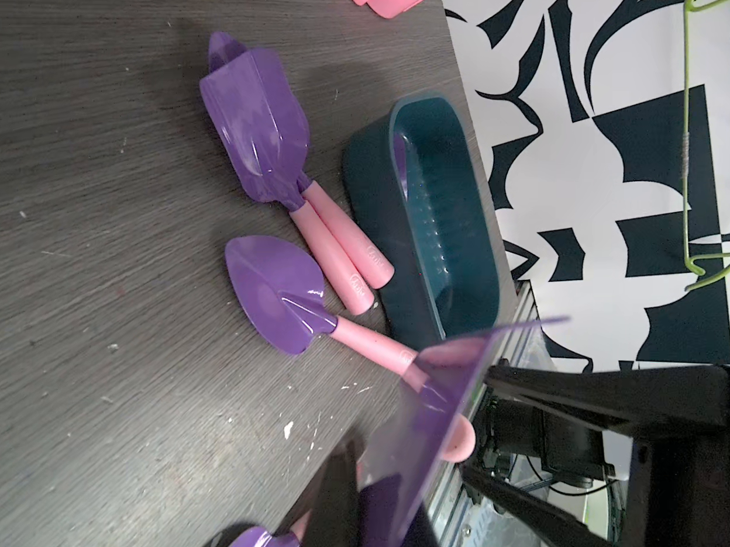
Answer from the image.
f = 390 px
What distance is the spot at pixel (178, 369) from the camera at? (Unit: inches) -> 8.9 inches.
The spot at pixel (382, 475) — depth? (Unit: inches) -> 3.3 inches.
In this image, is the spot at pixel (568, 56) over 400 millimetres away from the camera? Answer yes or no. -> Yes.
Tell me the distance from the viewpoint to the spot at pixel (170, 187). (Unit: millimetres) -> 231 millimetres.
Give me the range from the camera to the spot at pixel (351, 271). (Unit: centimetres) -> 32.2 centimetres.
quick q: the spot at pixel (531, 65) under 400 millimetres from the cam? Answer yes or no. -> No.
